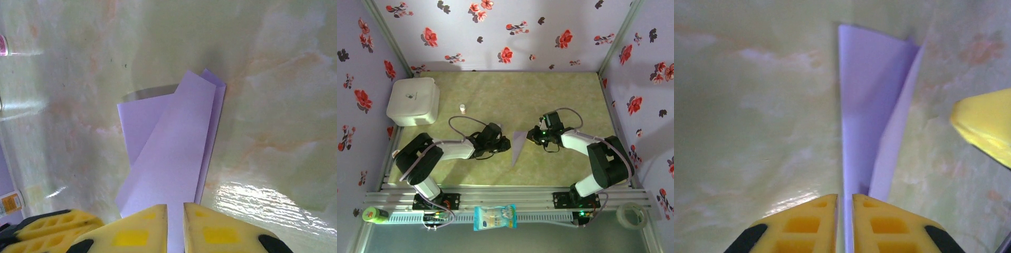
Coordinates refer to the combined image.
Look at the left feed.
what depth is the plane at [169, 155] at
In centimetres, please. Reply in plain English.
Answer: From where the picture was taken, the plane at [169, 155] is about 14.0 centimetres away.
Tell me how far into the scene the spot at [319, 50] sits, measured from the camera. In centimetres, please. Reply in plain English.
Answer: The distance from the camera to the spot at [319, 50] is 7.5 centimetres.
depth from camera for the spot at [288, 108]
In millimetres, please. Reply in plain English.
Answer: From the lens, the spot at [288, 108] is about 86 millimetres away.
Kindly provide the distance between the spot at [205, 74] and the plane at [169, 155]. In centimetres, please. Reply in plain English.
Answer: distance from the spot at [205, 74] to the plane at [169, 155] is roughly 5.7 centimetres
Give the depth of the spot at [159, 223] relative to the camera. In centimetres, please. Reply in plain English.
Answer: In this image, the depth of the spot at [159, 223] is roughly 7.2 centimetres.
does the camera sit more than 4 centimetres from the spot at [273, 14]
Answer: Yes
